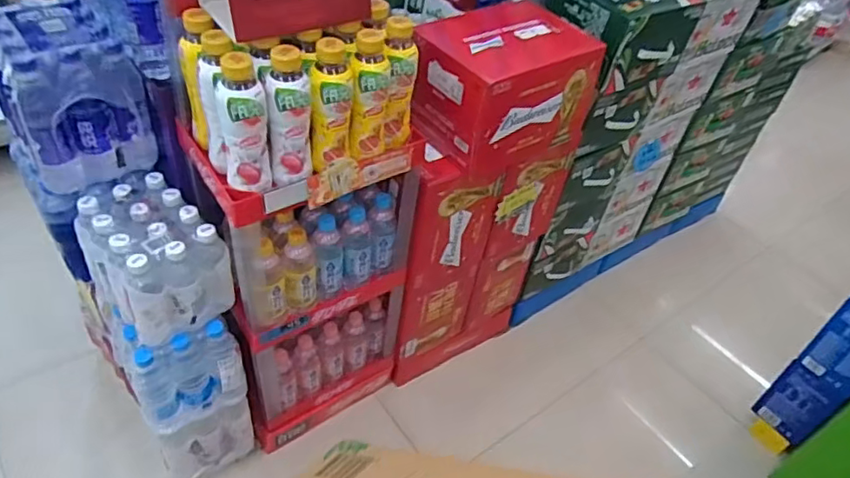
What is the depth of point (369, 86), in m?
0.875
